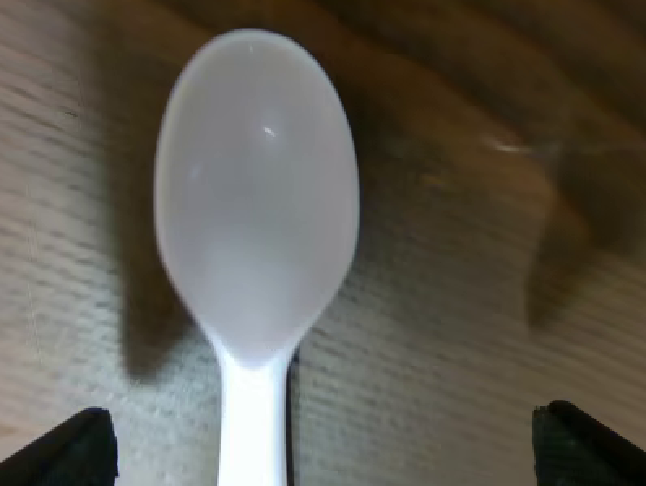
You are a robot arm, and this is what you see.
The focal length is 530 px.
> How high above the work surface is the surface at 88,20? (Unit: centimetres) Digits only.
0.0
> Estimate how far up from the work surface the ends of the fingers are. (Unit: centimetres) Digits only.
1.7
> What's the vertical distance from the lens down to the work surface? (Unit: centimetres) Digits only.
8.8
